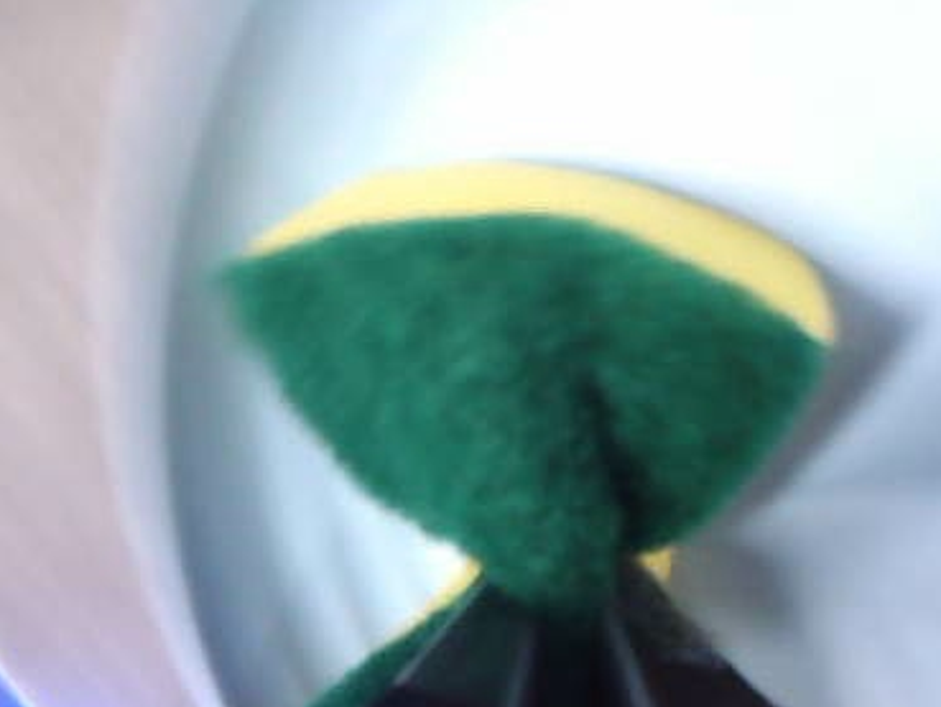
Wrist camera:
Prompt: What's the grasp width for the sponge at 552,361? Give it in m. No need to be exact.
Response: 0.08 m.

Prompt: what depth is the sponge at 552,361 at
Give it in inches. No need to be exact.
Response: 6 in.

